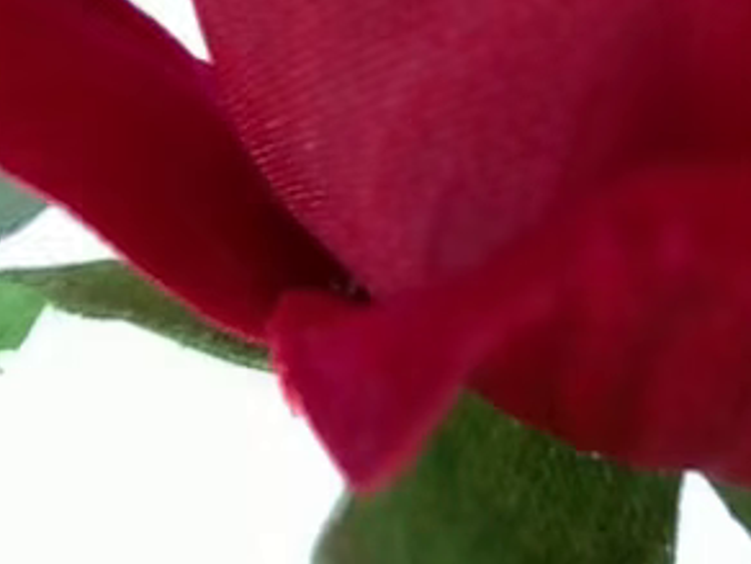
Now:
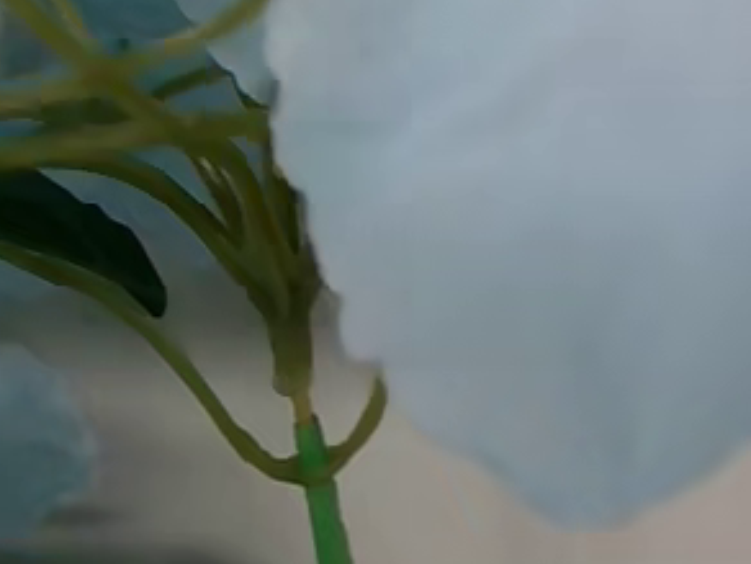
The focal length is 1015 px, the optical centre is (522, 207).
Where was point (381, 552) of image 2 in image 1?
out of view
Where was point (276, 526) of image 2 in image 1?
out of view
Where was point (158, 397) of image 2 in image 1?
out of view
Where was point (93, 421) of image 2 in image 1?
out of view
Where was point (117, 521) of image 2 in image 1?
out of view
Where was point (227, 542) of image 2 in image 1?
out of view
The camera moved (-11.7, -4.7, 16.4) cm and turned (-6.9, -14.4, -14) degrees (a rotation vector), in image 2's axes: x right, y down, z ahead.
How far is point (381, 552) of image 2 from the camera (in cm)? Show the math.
In image 1: out of view, so can't triangulate
Estimated depth ≈ 16.2 cm
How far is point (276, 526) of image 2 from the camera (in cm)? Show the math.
In image 1: out of view, so can't triangulate
Estimated depth ≈ 16.3 cm
